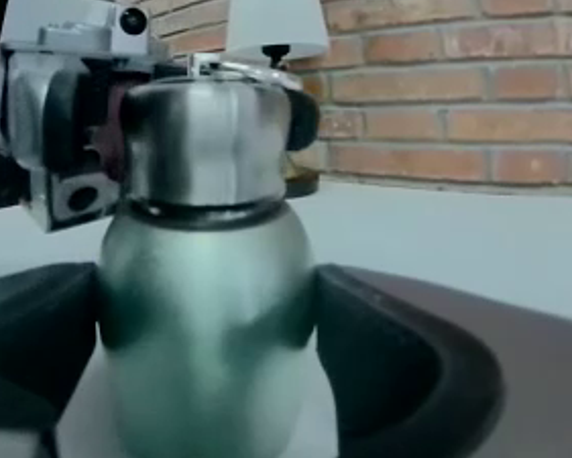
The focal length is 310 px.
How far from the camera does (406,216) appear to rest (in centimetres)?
41.6

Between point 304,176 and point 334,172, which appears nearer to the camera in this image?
point 304,176

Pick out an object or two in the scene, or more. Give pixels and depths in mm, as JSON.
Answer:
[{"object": "white lamp shade", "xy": [275, 3], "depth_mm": 332}]

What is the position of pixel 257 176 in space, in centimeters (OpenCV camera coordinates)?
(-0.7, -1.3, 7.7)

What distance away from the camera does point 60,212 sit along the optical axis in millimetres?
145

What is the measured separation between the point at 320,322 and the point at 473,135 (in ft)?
1.51

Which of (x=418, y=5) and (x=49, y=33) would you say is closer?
(x=49, y=33)

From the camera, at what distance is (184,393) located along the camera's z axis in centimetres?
8.5

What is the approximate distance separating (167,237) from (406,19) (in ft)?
1.67

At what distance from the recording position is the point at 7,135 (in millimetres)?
108

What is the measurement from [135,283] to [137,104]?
4.6 cm

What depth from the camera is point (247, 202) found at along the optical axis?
78 millimetres

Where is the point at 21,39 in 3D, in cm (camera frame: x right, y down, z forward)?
(-13.3, -8.8, 9.7)

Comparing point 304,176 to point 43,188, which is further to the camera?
point 304,176

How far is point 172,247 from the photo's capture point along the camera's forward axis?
0.07 metres

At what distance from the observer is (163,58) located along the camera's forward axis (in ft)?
0.51

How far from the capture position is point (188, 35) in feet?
1.84

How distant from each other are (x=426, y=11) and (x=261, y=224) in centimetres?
49.8
